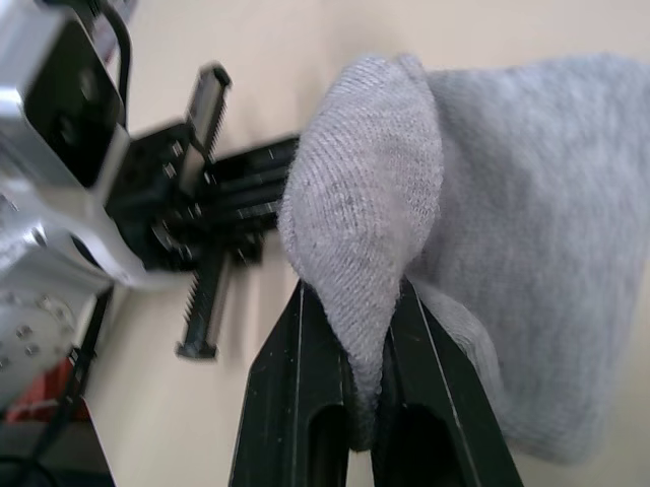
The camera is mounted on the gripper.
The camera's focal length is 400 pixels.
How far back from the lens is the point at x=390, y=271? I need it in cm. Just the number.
6.4
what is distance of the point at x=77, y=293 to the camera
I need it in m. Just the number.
0.199
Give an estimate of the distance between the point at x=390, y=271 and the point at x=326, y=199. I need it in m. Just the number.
0.016
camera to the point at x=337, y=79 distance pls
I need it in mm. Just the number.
85
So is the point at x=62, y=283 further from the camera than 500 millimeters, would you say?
No
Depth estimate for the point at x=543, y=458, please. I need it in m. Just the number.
0.082
